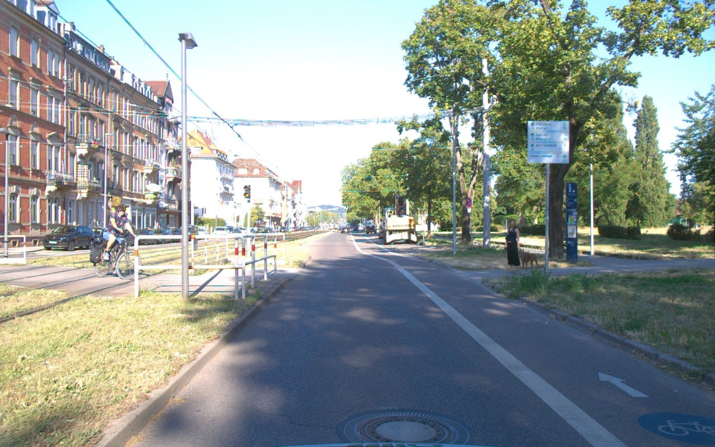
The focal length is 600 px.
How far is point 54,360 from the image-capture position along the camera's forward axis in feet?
19.1

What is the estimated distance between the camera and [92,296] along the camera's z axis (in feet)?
38.3

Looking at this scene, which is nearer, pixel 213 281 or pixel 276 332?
pixel 276 332

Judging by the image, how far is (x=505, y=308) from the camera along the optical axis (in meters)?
11.4

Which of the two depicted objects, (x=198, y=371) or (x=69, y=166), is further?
(x=69, y=166)

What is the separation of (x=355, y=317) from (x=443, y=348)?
2.81 m

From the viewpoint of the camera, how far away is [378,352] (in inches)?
288

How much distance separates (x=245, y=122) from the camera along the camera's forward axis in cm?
3291

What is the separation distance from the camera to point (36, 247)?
44760 millimetres

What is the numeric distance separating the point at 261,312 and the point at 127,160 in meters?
58.3

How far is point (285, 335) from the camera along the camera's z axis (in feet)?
27.6

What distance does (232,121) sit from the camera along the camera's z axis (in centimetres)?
3276

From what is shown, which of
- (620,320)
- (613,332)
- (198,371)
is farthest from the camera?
(620,320)

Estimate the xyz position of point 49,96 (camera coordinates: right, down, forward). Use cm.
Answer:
(-2446, -919, 4686)

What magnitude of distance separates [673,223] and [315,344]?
1232 inches

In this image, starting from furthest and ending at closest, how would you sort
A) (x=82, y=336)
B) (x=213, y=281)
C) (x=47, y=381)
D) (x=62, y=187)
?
(x=62, y=187) → (x=213, y=281) → (x=82, y=336) → (x=47, y=381)

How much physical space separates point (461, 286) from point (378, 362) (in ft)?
29.8

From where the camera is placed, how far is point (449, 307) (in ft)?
37.6

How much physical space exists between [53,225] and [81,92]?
41.3ft

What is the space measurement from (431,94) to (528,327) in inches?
1288

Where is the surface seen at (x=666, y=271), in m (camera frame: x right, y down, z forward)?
(8.27, 1.34, 16.41)

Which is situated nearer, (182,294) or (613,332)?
(613,332)

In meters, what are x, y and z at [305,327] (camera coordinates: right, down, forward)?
(-0.88, 1.55, 9.05)
